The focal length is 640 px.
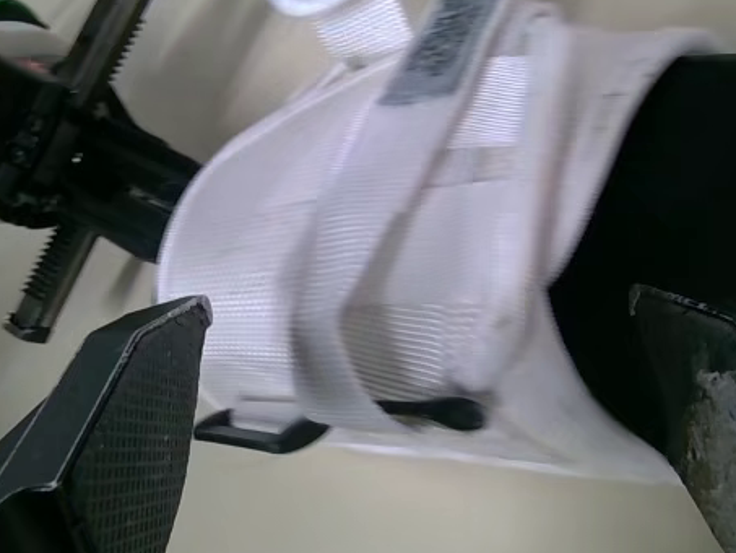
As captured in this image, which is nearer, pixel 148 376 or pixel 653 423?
pixel 148 376

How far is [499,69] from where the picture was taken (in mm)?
108

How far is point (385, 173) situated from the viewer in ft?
0.36

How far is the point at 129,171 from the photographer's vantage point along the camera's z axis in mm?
187

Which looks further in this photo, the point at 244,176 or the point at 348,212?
the point at 244,176

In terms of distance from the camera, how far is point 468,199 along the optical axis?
0.340ft

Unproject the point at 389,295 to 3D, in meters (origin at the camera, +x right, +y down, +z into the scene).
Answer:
(0.003, 0.003, 0.105)

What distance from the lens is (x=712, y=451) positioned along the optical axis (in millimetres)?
79

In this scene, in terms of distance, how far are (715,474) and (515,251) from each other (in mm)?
39

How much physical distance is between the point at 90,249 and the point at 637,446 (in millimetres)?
175

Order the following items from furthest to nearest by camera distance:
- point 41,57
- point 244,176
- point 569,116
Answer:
point 41,57, point 244,176, point 569,116

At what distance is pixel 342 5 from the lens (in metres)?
0.14

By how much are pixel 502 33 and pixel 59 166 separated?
136 millimetres

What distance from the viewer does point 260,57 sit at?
221 millimetres

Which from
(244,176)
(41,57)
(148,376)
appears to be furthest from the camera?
(41,57)

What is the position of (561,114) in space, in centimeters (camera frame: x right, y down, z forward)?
(3.1, -2.6, 10.2)

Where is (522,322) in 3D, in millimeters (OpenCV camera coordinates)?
(23, 7, 94)

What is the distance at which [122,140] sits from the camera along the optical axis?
0.19 metres

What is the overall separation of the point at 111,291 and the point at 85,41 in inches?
3.50

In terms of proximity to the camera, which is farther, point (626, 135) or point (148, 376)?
point (626, 135)

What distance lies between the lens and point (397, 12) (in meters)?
0.14

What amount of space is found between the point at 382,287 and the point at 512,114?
0.117 ft
